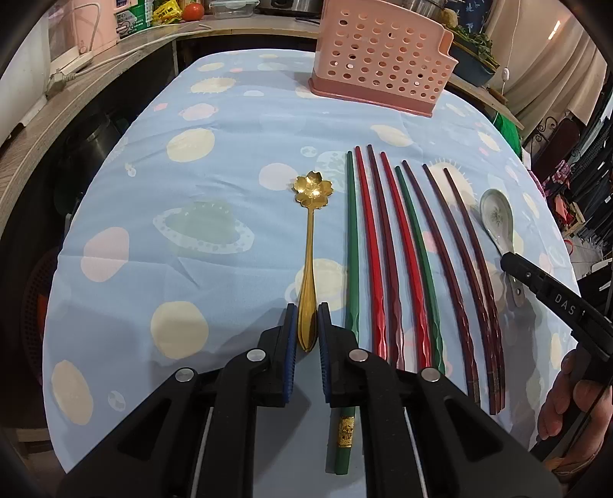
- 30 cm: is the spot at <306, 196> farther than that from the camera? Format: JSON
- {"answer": false}
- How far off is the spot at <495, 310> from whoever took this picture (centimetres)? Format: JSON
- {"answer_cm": 14.3}
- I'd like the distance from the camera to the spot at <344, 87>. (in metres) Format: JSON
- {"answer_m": 0.241}
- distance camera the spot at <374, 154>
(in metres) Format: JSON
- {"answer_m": 0.203}
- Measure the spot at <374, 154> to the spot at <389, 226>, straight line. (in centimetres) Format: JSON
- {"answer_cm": 8.3}
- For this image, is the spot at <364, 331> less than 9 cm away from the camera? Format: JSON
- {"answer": false}
